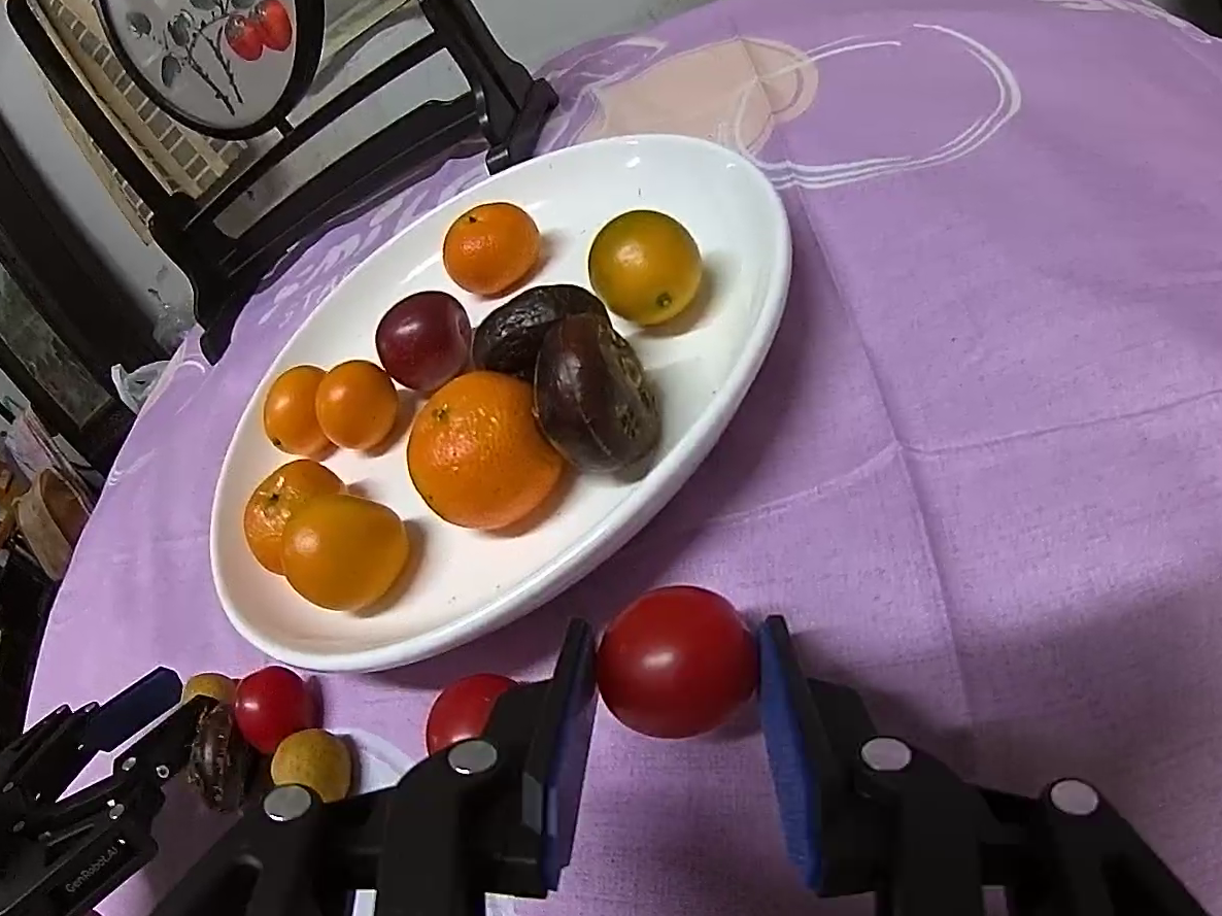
Of the dark wrinkly fruit at (595,396) and the red tomato at (680,656), which is a longer way from the camera? Reply in plain English. The dark wrinkly fruit is the farther one.
Determine whether the red tomato at (680,656) is narrower than 3 inches. Yes
Which is nearest the camera out of the white plate at (474,582) and the purple cloth? Reply in plain English. The purple cloth is in front.
